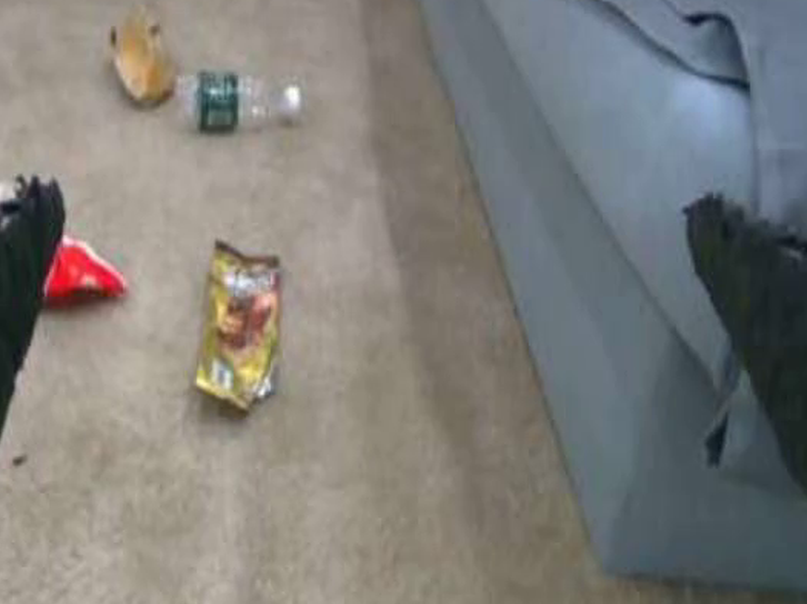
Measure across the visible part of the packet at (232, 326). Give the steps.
Physical size ≈ 7.8 cm
Edges: (204, 323), (280, 332)
Size in the image = √((280 − 204)² + (332 − 323)²) = 77 px
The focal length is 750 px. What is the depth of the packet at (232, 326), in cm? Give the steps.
Distance = focal length × physical size ÷ size in the image = 750 × 7.8 ÷ 77 = 76.0 cm
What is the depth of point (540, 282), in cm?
73.9
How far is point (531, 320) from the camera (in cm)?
76.9
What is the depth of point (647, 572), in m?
0.594
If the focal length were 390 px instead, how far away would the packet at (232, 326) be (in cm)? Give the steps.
Distance = focal length × physical size ÷ size in the image = 390 × 7.8 ÷ 77 = 39.5 cm
